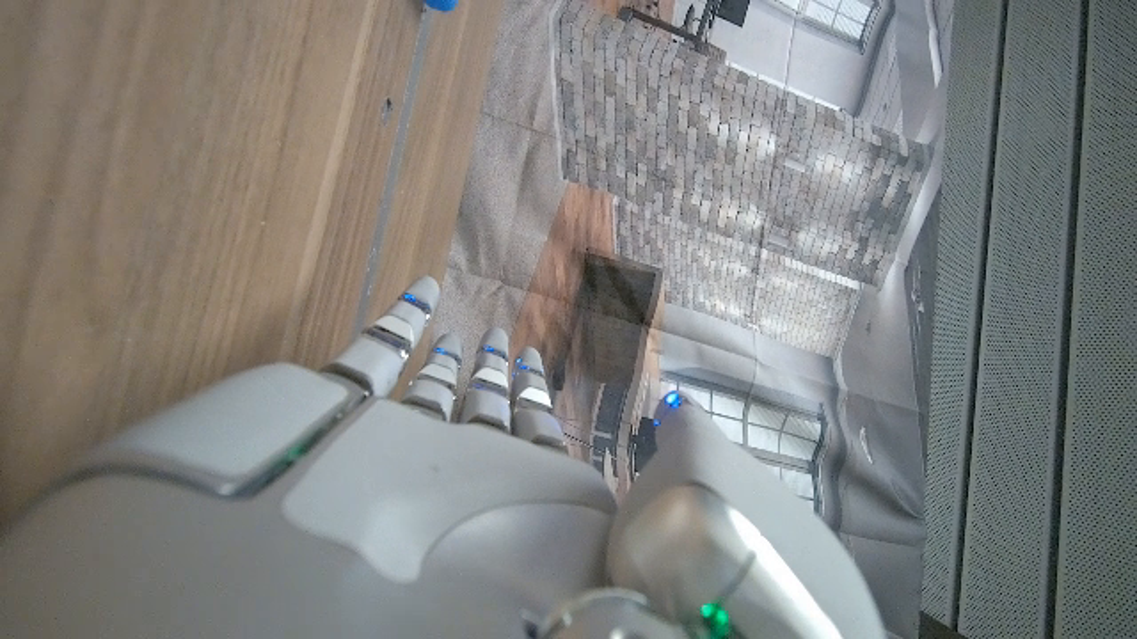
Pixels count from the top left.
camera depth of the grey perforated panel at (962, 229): 52.0 inches
